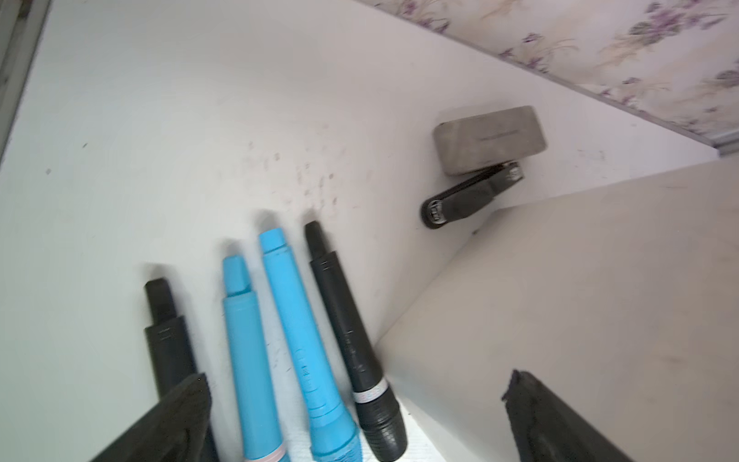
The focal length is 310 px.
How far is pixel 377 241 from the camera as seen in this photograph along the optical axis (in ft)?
1.222

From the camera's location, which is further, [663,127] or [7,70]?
[663,127]

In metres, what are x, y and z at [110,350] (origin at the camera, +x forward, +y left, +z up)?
(0.273, 0.232, -0.099)

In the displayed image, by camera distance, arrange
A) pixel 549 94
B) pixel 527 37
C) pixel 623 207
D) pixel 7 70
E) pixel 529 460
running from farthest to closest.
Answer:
pixel 549 94 > pixel 527 37 > pixel 7 70 > pixel 623 207 > pixel 529 460

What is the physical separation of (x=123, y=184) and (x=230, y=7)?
0.216 m

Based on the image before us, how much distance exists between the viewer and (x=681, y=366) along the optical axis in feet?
0.481

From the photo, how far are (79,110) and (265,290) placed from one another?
236mm

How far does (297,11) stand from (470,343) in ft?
1.282

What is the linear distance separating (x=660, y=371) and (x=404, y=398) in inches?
8.94

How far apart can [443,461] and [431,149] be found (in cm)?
35.9

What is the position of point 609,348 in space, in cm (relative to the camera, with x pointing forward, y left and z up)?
(17.3, -13.0, -5.9)

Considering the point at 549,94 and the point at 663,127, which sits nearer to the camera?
the point at 549,94

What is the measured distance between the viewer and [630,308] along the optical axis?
18.3cm

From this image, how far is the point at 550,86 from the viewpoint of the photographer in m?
0.508

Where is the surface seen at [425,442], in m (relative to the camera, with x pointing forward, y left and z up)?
(0.376, -0.065, -0.232)

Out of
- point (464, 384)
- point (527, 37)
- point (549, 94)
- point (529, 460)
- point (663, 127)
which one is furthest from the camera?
point (663, 127)

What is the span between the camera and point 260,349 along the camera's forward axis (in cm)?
29.3

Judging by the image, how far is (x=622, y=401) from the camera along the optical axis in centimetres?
15.0

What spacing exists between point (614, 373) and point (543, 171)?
0.383 m

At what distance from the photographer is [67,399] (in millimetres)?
259

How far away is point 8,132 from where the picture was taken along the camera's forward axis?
26.0 cm

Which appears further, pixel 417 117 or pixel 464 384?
pixel 417 117

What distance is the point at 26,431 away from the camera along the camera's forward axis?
24.8cm
